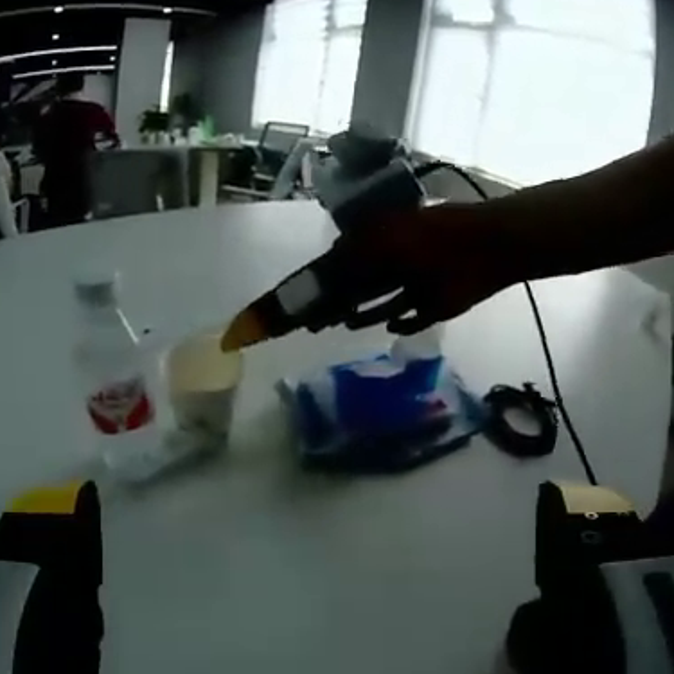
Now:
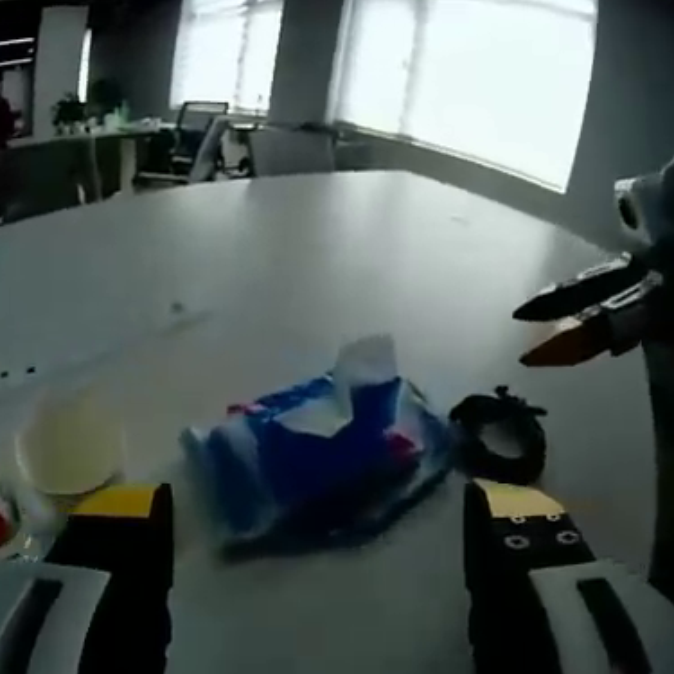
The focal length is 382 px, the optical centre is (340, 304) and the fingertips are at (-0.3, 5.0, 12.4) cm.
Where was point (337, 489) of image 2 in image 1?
[389, 429]
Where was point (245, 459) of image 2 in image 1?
[323, 403]
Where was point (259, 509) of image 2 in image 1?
[331, 435]
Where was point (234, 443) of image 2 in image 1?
[316, 394]
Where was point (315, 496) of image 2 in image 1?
[372, 432]
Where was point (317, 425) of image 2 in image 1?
[379, 372]
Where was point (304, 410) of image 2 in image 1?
[370, 366]
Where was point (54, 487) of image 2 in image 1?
[190, 391]
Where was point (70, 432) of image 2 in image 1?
[205, 359]
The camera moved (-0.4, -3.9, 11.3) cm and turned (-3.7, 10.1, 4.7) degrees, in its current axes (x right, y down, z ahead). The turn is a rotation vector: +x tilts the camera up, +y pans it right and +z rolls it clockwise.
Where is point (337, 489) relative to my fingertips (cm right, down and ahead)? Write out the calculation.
Match in image 1: (389, 429)
Lens distortion: too large to triangulate
Depth: about 25.7 cm
Right of the camera: about -0.2 cm
Down from the camera: about 13.6 cm
From the fingertips = (right, down, depth) - fingertips = (-0.2, 13.6, 25.7) - (-0.3, 5.0, 12.4) = (0.1, 8.6, 13.3) cm
Would closing now pinch that exact spot? no
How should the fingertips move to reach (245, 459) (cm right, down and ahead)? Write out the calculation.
Match in image 1: (323, 403)
Lens distortion: too large to triangulate
Depth: about 25.5 cm
Right of the camera: about -6.9 cm
Down from the camera: about 11.2 cm
From the fingertips = (right, down, depth) - fingertips = (-6.9, 11.2, 25.5) - (-0.3, 5.0, 12.4) = (-6.6, 6.2, 13.1) cm
Would closing now pinch that exact spot? no
